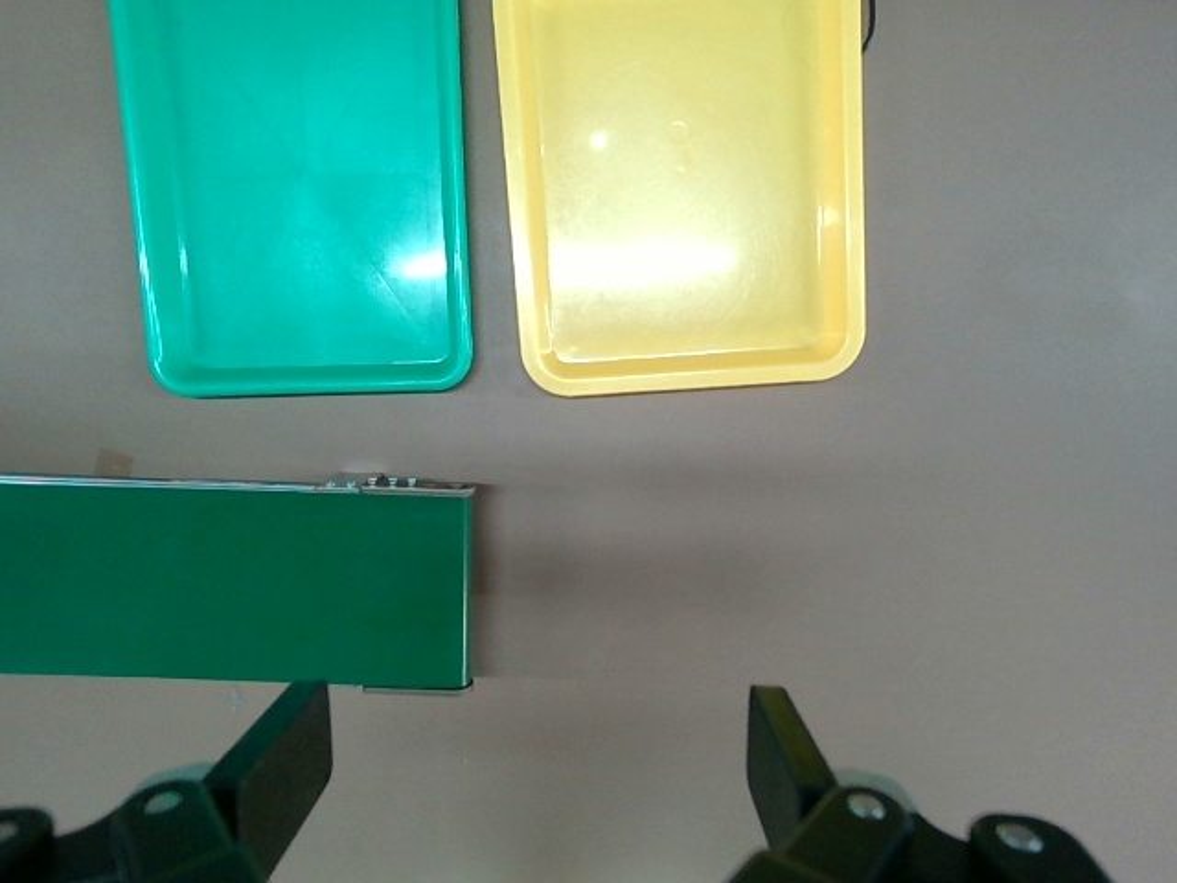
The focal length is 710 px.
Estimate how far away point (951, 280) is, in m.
0.563
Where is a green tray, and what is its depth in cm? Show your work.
Location: (291, 127)
Edge pixels: (134, 201), (464, 187)
Apparent size = sqrt((464 - 134)^2 + (201 - 187)^2) = 330 px
Actual size ≈ 25.3 cm
Depth = focal length * actual size / apparent size = 710 * 25.3 / 330 = 54.4 cm
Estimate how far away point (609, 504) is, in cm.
58.8
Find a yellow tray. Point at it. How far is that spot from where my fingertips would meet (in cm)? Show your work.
Where the fingertips would meet: pixel (546, 703), depth ≈ 16.4 cm
Yellow tray: pixel (685, 133), depth ≈ 54.7 cm
Ahead = object depth - fingertip depth = 54.7 - 16.4 = 38.3 cm
Right of the fingertips ≈ 8.2 cm
Down from the fingertips ≈ -30.0 cm
Total distance = sqrt(ahead^2 + right^2 + down^2) = sqrt(38.3^2 + 8.2^2 + (-30.0)^2) = 49.3 cm
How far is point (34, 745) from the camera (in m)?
0.614
